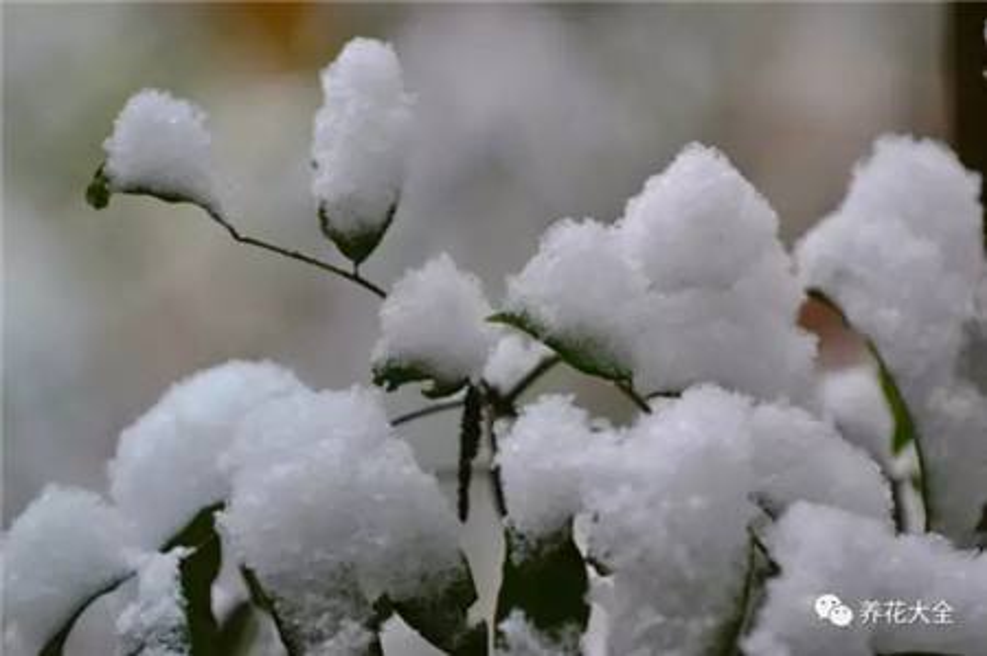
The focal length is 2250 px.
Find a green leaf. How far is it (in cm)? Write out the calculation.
Pixel: (893, 406)
Edges: (821, 290), (933, 523)
Apparent span = √((933 − 821)² + (523 − 290)²) = 259 px
True span ≈ 5.5 cm
Depth = focal length × true span / apparent span = 2250 × 5.5 / 259 = 47.8 cm
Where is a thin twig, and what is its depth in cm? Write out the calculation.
Pixel: (297, 255)
Edges: (205, 209), (387, 292)
Apparent span = √((387 − 205)² + (292 − 209)²) = 200 px
True span ≈ 3.7 cm
Depth = focal length × true span / apparent span = 2250 × 3.7 / 200 = 41.6 cm
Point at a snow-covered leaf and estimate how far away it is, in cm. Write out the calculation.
Pixel: (545, 582)
Edges: (509, 529), (564, 635)
Apparent span = √((564 − 509)² + (635 − 529)²) = 119 px
True span ≈ 2.0 cm
Depth = focal length × true span / apparent span = 2250 × 2.0 / 119 = 37.8 cm
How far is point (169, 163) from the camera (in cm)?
42.0
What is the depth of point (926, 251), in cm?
43.9
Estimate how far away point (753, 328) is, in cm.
42.0
